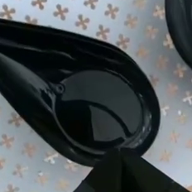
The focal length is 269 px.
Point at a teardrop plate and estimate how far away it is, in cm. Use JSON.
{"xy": [54, 81], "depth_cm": 11.7}
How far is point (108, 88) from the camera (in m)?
0.123
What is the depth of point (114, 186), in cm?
7.2
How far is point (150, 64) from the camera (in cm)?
13.9
